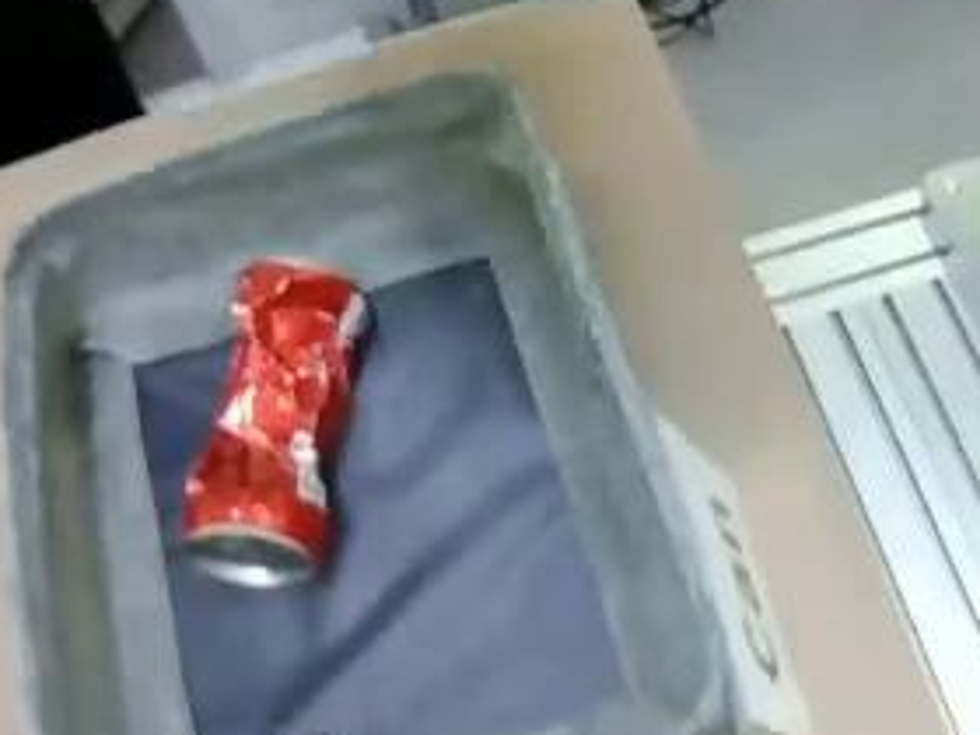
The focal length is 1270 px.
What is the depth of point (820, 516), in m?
0.477
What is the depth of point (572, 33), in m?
0.602
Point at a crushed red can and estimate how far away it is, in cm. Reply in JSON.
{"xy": [257, 502], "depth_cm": 43.4}
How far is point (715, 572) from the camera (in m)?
0.397
